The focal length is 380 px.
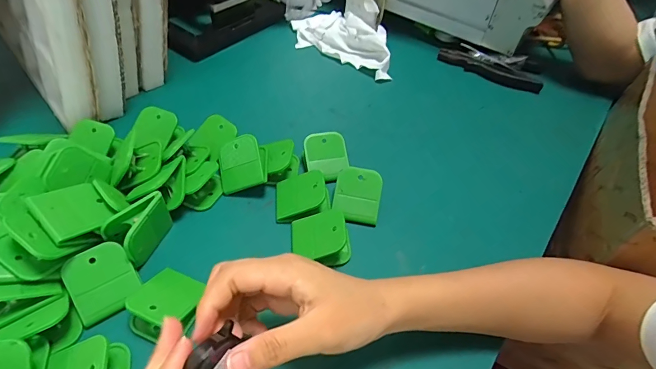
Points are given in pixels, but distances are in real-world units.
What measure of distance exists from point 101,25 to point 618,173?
0.534m

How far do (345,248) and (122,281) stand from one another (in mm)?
194

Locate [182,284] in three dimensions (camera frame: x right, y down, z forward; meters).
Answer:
(-0.120, 0.082, 0.312)

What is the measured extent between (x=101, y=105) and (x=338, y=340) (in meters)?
0.383

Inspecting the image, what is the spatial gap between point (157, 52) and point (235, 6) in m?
0.166

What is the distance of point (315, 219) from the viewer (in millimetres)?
365

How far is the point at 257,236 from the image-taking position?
393 mm

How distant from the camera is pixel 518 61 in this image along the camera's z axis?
22.31 inches

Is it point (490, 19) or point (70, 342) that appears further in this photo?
point (490, 19)

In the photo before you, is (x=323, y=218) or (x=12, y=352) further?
(x=323, y=218)

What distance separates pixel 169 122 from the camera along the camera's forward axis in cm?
42.5

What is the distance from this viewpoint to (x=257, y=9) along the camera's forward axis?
60.9cm

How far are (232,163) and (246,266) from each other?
18.0 cm

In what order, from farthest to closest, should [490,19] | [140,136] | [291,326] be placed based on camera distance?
1. [490,19]
2. [140,136]
3. [291,326]

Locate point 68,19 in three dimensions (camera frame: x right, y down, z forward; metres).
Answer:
(-0.241, -0.153, 0.351)

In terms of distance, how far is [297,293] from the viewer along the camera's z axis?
232mm

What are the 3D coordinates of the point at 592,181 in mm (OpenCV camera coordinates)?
(304, -3, 430)

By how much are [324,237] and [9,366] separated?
242 mm

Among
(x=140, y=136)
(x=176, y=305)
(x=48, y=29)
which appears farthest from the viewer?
(x=140, y=136)

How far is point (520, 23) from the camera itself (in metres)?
0.504

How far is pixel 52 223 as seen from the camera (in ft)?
0.966

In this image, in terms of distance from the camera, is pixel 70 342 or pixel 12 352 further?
pixel 70 342

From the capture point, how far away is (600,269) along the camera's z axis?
1.023 feet
